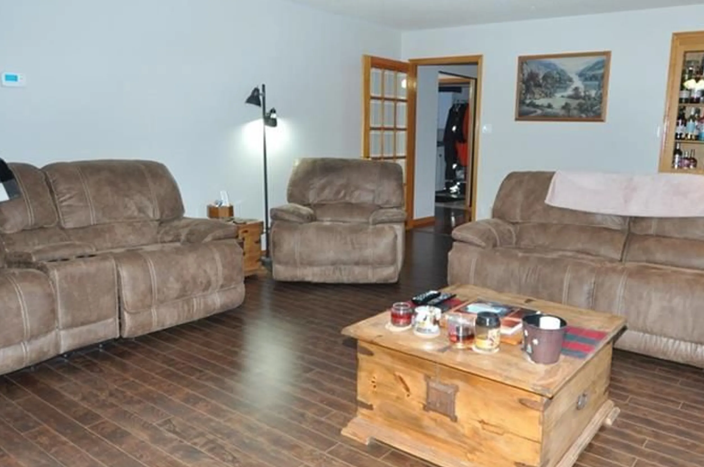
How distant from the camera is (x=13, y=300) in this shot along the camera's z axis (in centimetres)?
292

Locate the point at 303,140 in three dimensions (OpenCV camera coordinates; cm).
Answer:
(-48, -98, 585)

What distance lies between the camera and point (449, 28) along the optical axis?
643 centimetres

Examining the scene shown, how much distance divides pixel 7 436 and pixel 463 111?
794cm

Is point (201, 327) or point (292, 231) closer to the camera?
point (201, 327)

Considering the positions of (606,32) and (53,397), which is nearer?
(53,397)

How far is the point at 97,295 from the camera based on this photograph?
325cm

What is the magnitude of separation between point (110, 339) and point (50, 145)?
1.59 meters

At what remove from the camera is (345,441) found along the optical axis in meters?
2.29

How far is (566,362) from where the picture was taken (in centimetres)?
191

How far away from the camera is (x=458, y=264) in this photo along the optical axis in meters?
3.76

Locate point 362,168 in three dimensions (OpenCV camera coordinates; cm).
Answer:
(11, -60, 504)

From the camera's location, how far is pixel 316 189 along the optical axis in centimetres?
502

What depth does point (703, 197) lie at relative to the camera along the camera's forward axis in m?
3.29

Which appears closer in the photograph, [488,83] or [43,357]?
[43,357]

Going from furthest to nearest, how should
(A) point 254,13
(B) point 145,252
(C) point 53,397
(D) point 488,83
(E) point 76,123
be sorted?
(D) point 488,83 > (A) point 254,13 > (E) point 76,123 > (B) point 145,252 > (C) point 53,397

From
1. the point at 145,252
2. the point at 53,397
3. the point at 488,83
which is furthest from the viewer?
the point at 488,83

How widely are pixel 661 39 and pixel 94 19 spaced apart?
16.0 feet

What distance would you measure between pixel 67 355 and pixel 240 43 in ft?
10.1

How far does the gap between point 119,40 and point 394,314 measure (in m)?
3.32

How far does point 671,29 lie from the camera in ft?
15.9

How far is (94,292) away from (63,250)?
12.4 inches

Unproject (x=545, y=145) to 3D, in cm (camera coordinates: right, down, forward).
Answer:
(216, -98, 584)
